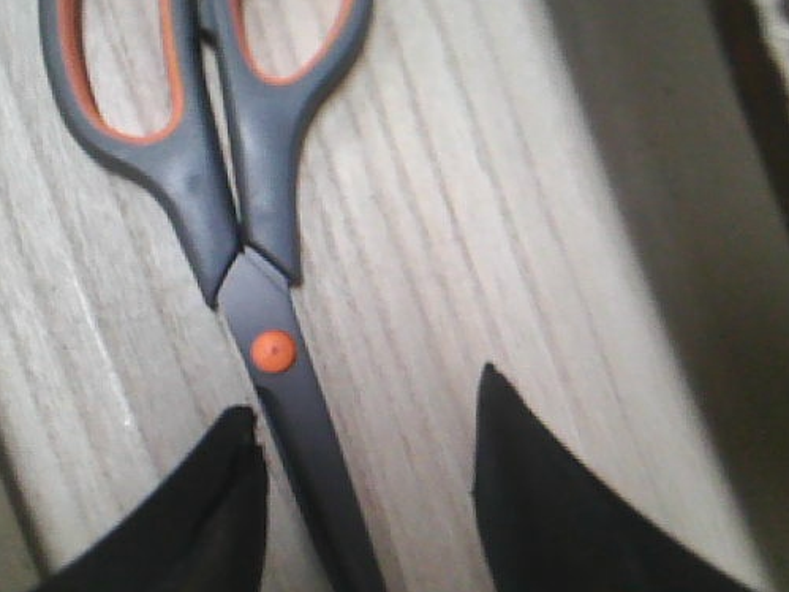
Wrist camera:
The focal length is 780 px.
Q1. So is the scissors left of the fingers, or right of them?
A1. left

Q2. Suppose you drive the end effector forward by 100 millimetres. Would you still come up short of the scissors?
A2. no

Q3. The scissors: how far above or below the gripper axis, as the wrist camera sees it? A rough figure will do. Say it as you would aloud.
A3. up three millimetres

